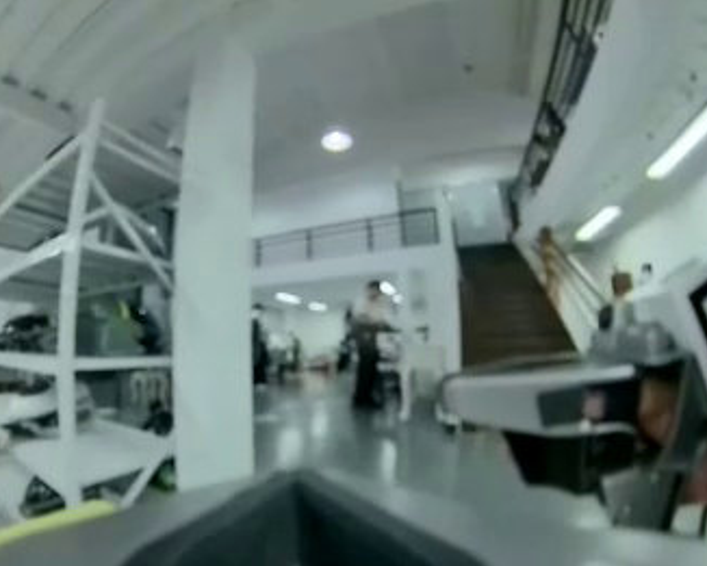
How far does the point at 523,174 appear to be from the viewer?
5.475 metres

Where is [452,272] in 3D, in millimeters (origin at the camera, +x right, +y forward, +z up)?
(853, 2848, 98)

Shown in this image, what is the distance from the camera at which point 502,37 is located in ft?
15.808

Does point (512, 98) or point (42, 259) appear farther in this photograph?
point (512, 98)

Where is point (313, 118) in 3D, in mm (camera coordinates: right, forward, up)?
(-759, 6595, 3518)

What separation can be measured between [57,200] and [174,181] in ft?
2.435

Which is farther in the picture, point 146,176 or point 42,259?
point 146,176

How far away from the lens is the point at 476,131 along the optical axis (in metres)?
6.606

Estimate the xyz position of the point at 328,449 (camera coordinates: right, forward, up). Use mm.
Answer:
(-159, 2296, -1268)

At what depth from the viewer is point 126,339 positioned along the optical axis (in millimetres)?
1096

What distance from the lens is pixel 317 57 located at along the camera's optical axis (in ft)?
16.440

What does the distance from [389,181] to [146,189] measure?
646.7 centimetres

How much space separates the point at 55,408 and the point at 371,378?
3238 mm

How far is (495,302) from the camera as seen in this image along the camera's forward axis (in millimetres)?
4425

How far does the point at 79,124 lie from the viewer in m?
1.944

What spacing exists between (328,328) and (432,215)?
3.248 m

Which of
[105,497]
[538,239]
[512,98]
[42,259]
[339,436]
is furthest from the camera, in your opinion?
[512,98]

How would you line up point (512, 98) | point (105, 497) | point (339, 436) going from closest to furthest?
point (105, 497)
point (339, 436)
point (512, 98)

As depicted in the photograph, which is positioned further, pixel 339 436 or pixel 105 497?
pixel 339 436

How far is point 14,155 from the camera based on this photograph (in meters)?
2.068

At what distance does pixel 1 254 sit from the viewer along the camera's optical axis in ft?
9.751

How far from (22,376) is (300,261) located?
5806 millimetres

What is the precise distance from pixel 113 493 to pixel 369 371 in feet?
9.614
